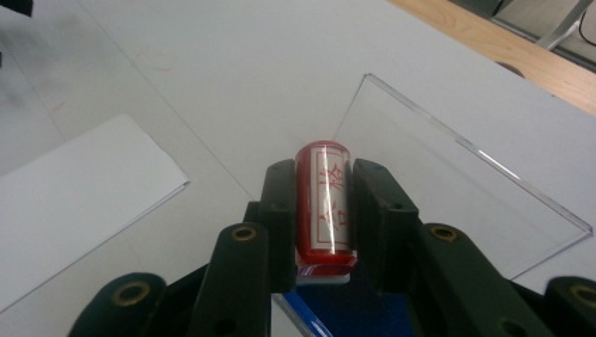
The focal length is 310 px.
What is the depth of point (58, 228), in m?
0.227
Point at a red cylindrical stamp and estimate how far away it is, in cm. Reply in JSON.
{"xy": [325, 252], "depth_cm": 8.5}
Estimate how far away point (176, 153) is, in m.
0.264
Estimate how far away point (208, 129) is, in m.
0.278
